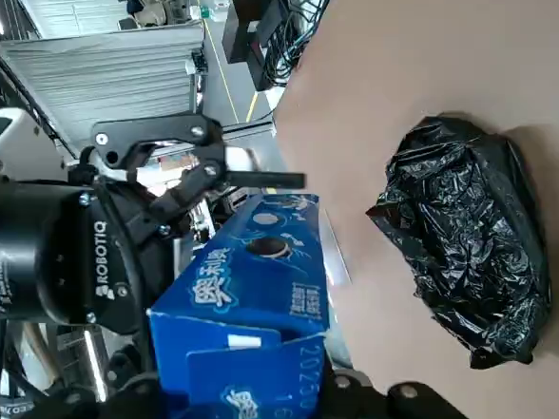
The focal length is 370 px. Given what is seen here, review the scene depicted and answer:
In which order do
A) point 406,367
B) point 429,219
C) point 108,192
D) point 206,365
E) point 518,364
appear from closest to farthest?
point 206,365 < point 108,192 < point 518,364 < point 429,219 < point 406,367

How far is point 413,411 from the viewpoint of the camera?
9.2 cm

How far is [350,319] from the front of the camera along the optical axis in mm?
1108

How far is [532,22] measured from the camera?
1.407 ft

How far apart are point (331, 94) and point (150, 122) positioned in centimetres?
76.4

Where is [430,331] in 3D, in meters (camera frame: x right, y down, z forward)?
(0.311, 0.252, 0.752)

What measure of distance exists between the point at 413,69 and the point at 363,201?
333 millimetres

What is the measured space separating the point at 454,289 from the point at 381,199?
20.7 cm

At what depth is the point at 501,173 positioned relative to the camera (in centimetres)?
45.1

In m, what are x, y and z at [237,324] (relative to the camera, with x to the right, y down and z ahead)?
(-0.010, 0.028, 0.090)

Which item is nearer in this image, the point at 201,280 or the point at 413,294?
the point at 201,280

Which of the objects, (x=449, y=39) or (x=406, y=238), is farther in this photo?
(x=406, y=238)

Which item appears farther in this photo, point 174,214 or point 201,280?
point 174,214

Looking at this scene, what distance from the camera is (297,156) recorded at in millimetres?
1170

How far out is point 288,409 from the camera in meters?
0.094

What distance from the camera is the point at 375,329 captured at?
974 mm

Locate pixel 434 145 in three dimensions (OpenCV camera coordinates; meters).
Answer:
(0.232, -0.095, 0.551)

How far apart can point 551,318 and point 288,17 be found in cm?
86.1

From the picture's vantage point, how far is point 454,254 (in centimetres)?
63.7

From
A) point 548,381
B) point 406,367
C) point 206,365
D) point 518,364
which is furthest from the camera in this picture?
point 406,367

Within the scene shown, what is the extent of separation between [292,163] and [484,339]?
31.85 inches

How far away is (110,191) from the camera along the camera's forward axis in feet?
0.630

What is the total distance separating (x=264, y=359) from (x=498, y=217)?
528 mm
